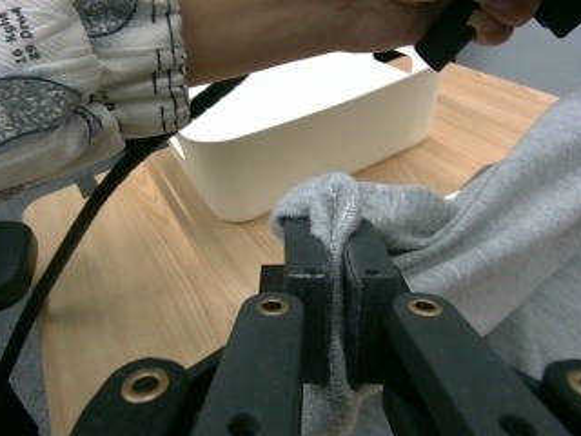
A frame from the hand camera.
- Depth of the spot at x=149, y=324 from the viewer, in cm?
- 29.9 cm
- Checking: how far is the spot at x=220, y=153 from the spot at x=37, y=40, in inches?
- 7.1 in
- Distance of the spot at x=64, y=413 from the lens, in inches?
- 10.0 in
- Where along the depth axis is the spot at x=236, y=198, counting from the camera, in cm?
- 34.8 cm
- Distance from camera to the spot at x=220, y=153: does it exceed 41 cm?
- No
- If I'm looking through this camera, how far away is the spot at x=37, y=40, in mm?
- 137 mm
